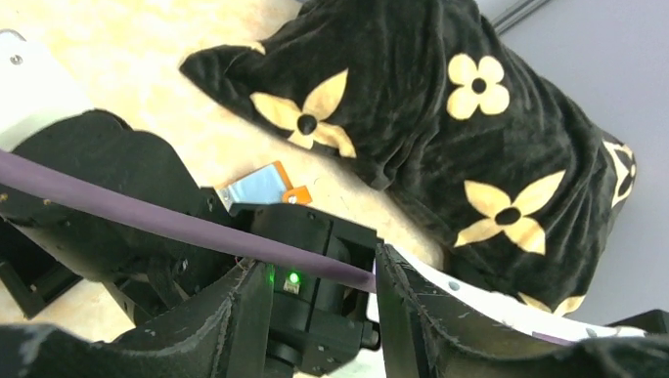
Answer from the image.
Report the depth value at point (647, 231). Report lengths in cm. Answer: About 70.7cm
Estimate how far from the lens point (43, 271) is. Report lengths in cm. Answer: About 31.7cm
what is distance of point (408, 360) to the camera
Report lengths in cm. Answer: About 8.9cm
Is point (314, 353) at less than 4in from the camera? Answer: No
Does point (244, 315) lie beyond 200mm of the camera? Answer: No
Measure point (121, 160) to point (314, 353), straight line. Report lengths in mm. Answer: About 114mm
